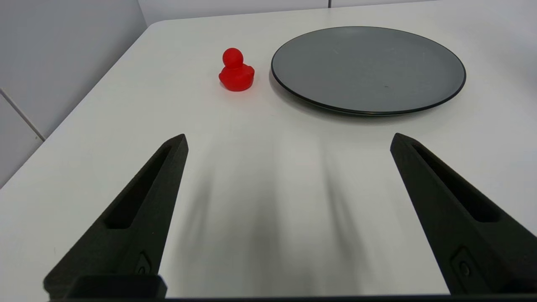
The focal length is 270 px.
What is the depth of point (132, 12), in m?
0.542
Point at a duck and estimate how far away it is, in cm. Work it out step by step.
Position in the image: (236, 71)
Edge pixels: (233, 91), (241, 52)
Size in the image = √((241 − 233)² + (91 − 52)²) = 40 px
True size ≈ 4.9 cm
Depth = focal length × true size ÷ size in the image = 270 × 4.9 ÷ 40 = 33.1 cm
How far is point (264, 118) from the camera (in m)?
0.300
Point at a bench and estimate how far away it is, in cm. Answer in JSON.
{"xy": [126, 125], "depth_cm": 30.8}
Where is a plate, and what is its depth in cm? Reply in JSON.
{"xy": [368, 68], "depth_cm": 34.8}
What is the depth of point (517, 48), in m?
0.377
